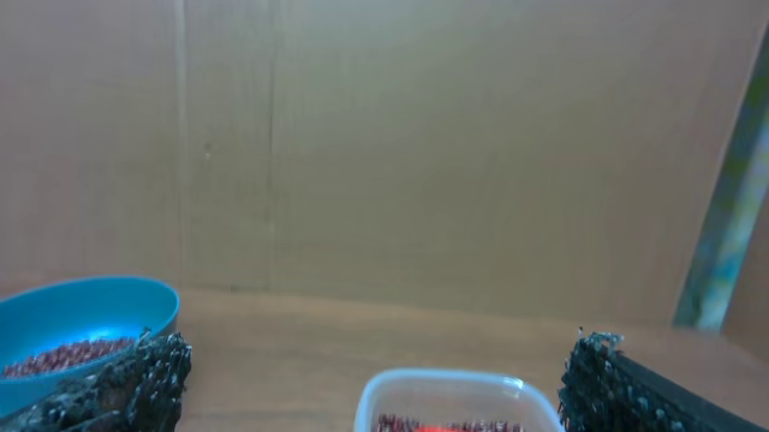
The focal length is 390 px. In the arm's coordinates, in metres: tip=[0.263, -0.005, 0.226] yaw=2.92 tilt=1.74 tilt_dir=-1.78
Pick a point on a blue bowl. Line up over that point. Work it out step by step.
Blue bowl: pixel (94, 307)
Where the gripper would land: below the picture
Offset right in the picture ≈ -0.296 m
Offset up in the picture ≈ 0.287 m
Picture right, in the arm's axes = (cos(yaw), sin(yaw)) = (cos(2.92), sin(2.92)) = (-0.976, 0.220)
Picture up, in the arm's axes = (-sin(yaw), cos(yaw)) = (-0.220, -0.976)
Move = offset right * picture right + offset up * picture up = -0.296 * (-0.976, 0.220) + 0.287 * (-0.220, -0.976) = (0.226, -0.345) m
New position = tip + move = (0.263, -0.005) + (0.226, -0.345) = (0.489, -0.350) m
Length of the move = sqrt(0.226^2 + (-0.345)^2) = 0.412 m
Lined up to begin with (within 0.02 m)? 0.412 >= 0.02, so no
